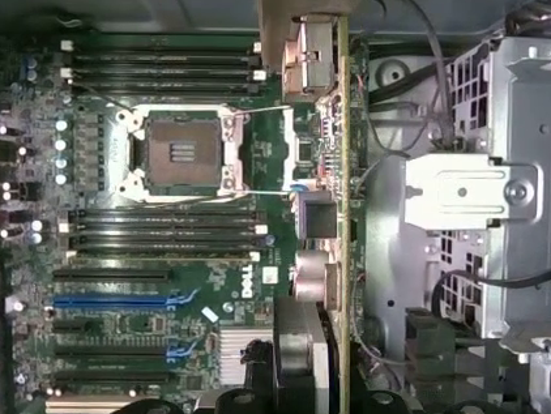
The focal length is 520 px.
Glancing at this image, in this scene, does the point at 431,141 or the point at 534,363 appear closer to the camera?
the point at 534,363

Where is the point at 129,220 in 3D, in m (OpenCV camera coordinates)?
(-0.114, 0.010, 0.402)

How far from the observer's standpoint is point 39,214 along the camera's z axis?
15.85 inches

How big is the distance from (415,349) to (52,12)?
339 mm

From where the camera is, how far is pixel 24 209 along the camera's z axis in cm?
40.1

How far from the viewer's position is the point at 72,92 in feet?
1.297

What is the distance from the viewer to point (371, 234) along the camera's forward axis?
1.365 ft

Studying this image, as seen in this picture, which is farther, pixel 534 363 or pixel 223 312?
pixel 223 312

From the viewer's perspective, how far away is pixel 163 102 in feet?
1.310

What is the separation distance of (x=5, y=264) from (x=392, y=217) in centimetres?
31.1

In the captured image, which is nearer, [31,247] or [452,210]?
[452,210]

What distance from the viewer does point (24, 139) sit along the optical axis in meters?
0.399

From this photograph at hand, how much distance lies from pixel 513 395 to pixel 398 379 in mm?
94

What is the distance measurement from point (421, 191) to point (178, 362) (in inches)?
9.12

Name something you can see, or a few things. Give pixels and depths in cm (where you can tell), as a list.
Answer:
- motherboard [35, 214]: 40.3 cm
- gpu [345, 280]

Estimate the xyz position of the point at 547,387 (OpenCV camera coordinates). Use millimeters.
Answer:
(176, 117, 330)

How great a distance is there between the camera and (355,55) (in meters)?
0.401

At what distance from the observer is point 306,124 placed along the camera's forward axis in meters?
0.355
